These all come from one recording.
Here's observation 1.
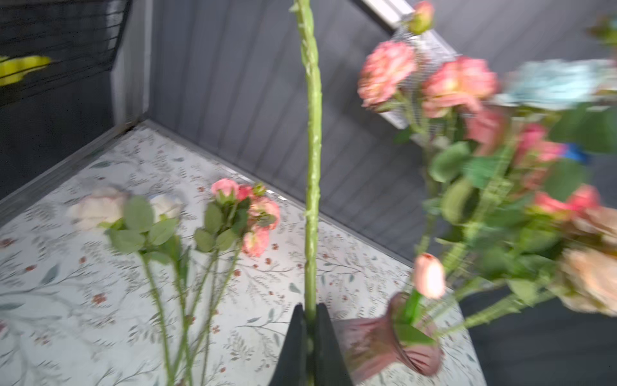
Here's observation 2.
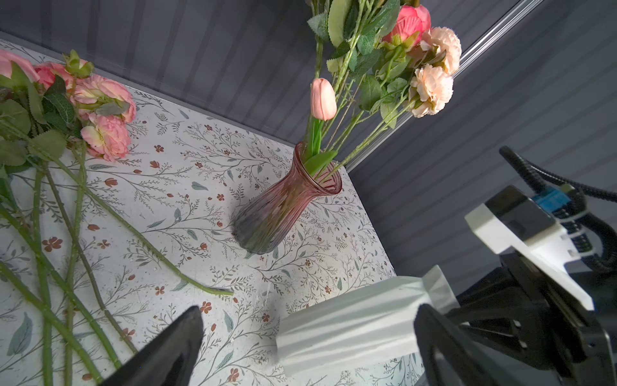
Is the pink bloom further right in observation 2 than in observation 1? no
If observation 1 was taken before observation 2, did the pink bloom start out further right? yes
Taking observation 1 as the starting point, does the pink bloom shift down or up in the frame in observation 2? down
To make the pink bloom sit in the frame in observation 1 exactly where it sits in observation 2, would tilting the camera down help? no
